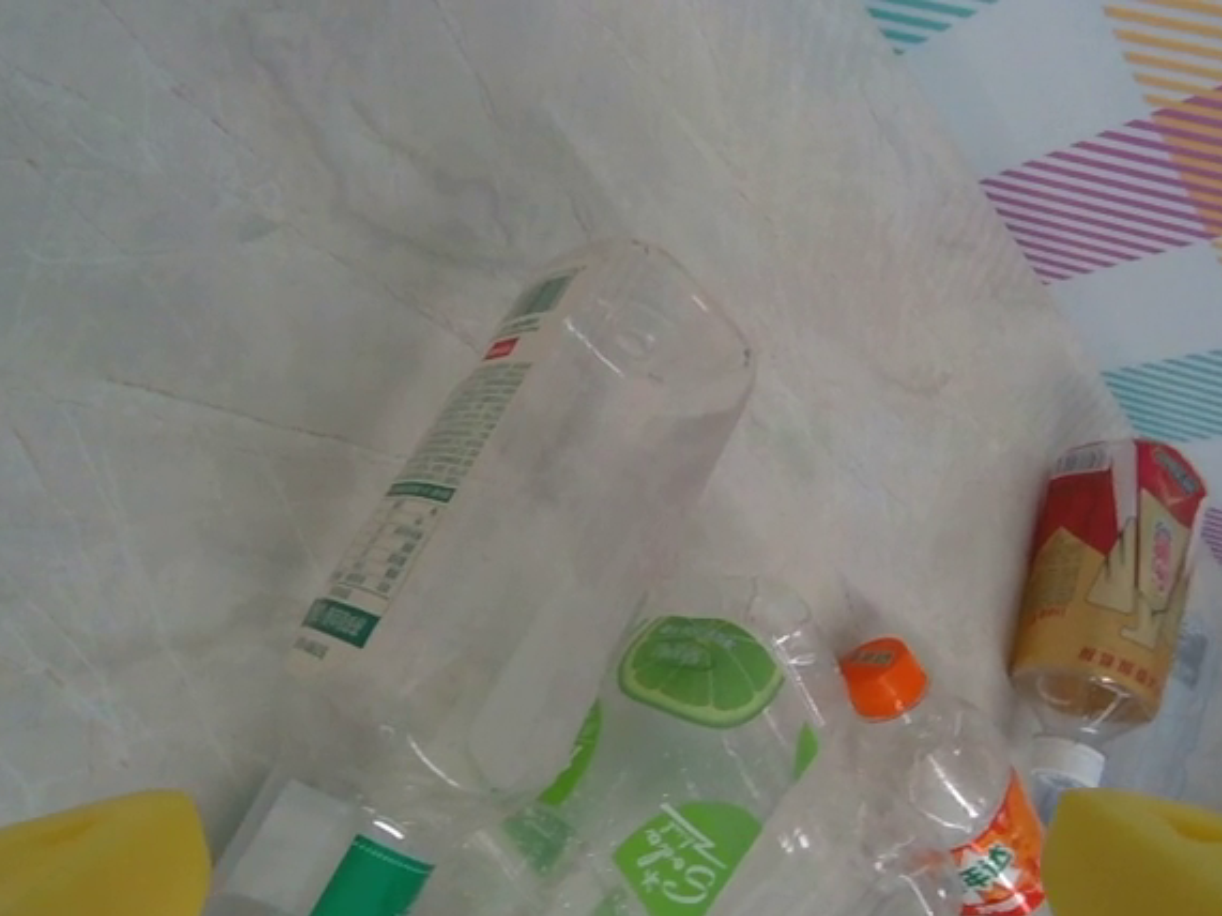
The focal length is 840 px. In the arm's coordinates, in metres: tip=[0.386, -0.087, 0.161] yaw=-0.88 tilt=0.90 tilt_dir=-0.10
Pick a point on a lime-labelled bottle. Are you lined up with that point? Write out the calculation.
Lime-labelled bottle: pixel (694, 814)
Spot straight below the gripper: (226, 724)
Error right in the picture ≈ 0.095 m
Error up in the picture ≈ -0.024 m
Picture right, in the arm's axes = (cos(yaw), sin(yaw)) = (cos(-0.88), sin(-0.88)) = (0.637, -0.771)
Picture up, in the arm's axes = (-sin(yaw), cos(yaw)) = (0.771, 0.637)
Move = error right × picture right + error up × picture up = 0.095 × (0.637, -0.771) + (-0.024) × (0.771, 0.637) = (0.042, -0.089) m
New position = tip + move = (0.386, -0.087) + (0.042, -0.089) = (0.428, -0.176) m
Distance to move = √(0.042² + (-0.089)²) = 0.098 m
Lined up (within 0.02 m)? 0.098 ≥ 0.02, so no
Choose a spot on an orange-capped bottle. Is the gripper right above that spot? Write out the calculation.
Orange-capped bottle: pixel (887, 681)
Spot straight below the gripper: (226, 724)
Error right in the picture ≈ 0.226 m
Error up in the picture ≈ 0.002 m
Picture right, in the arm's axes = (cos(yaw), sin(yaw)) = (cos(-0.88), sin(-0.88)) = (0.637, -0.771)
Picture up, in the arm's axes = (-sin(yaw), cos(yaw)) = (0.771, 0.637)
Move = error right × picture right + error up × picture up = 0.226 × (0.637, -0.771) + 0.002 × (0.771, 0.637) = (0.146, -0.173) m
New position = tip + move = (0.386, -0.087) + (0.146, -0.173) = (0.532, -0.260) m
Distance to move = √(0.146² + (-0.173)²) = 0.226 m
Lined up (within 0.02 m)? 0.226 ≥ 0.02, so no
